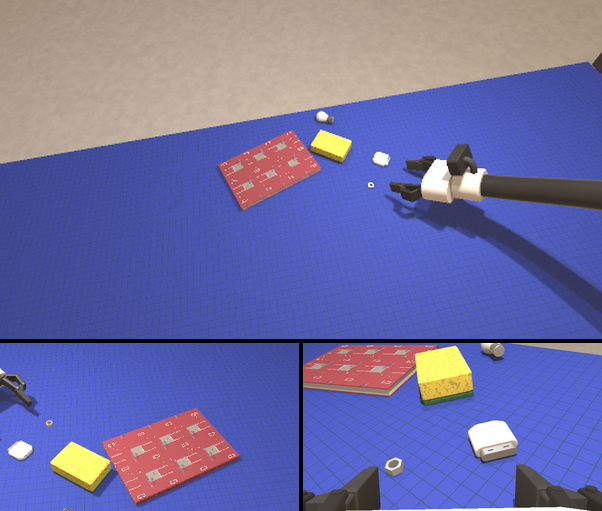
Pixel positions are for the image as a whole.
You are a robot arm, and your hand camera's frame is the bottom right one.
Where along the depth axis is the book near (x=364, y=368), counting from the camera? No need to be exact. 35 cm
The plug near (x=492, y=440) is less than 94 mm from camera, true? no
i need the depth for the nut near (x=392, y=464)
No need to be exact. 20 cm
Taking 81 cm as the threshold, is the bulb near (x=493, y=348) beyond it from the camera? no
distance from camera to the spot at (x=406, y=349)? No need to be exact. 40 cm
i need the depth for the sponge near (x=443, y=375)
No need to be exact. 25 cm
